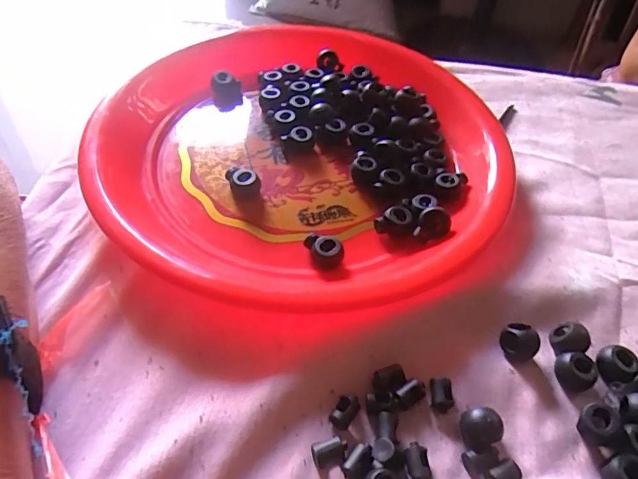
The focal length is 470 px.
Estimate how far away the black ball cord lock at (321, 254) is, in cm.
25.7
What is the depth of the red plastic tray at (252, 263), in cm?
29.9
